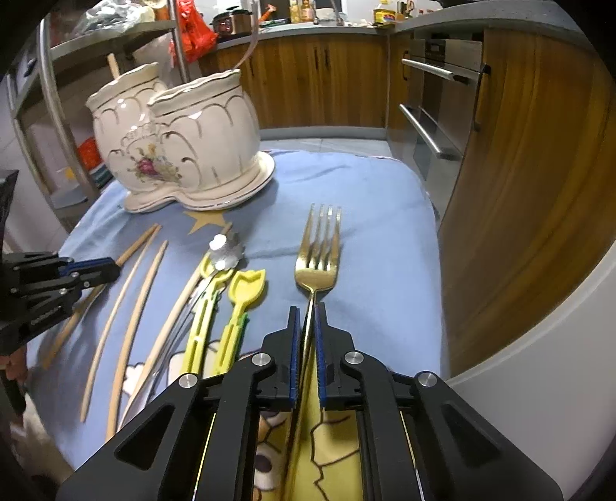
what depth is the gold metal fork @ (318,258) at
Measure in cm. Tell me briefly. Roughly 14.9 centimeters.
